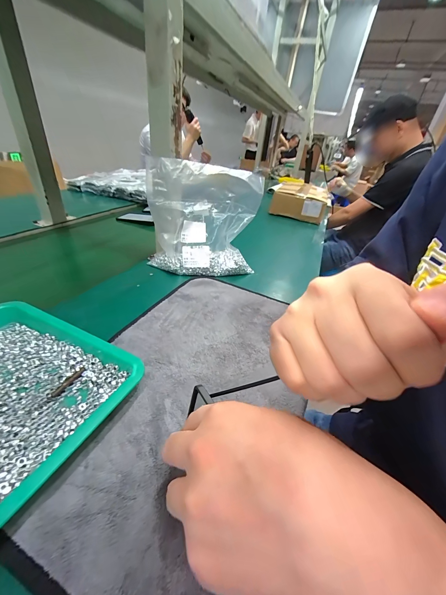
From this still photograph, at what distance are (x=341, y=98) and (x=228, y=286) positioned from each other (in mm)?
2116

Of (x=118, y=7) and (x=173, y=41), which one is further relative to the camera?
(x=118, y=7)

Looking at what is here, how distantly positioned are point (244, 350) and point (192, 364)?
0.071m

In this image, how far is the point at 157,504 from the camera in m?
0.170

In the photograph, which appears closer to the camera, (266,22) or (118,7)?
(118,7)

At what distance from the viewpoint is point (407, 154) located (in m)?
1.075

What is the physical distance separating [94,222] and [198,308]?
49.7 centimetres

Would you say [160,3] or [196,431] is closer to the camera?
[196,431]

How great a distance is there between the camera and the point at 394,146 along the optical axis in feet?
3.618

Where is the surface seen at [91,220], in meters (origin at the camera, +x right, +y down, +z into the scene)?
(-0.367, -0.216, 0.670)

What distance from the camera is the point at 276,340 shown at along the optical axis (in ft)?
0.487

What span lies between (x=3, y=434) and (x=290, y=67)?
2.532 meters

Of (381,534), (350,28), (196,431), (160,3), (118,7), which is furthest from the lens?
(350,28)

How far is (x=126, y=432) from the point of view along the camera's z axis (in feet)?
0.693

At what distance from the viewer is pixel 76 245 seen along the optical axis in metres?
0.511

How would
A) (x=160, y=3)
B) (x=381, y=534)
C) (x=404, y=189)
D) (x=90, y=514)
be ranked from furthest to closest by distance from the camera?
(x=404, y=189)
(x=160, y=3)
(x=90, y=514)
(x=381, y=534)

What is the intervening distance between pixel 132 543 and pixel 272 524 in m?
0.122

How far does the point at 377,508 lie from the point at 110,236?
2.148 feet

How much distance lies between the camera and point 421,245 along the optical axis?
23.8 cm

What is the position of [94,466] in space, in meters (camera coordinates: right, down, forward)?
(-0.101, 0.132, 0.188)

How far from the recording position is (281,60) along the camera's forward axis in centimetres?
179.6

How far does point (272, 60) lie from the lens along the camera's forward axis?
1.829 m

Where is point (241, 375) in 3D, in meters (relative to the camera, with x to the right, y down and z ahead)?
(0.022, 0.091, 0.279)
